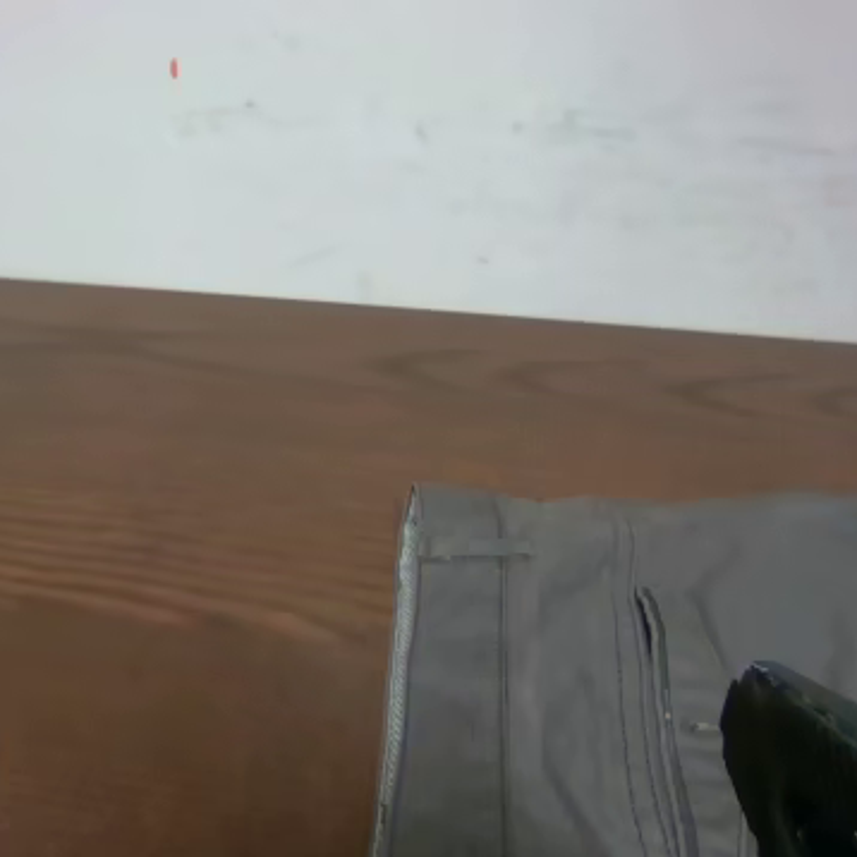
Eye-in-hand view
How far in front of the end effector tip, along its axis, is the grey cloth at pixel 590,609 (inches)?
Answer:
8.0 inches
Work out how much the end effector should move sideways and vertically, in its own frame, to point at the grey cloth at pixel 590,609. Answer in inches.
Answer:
4.0 inches right and 5.9 inches down
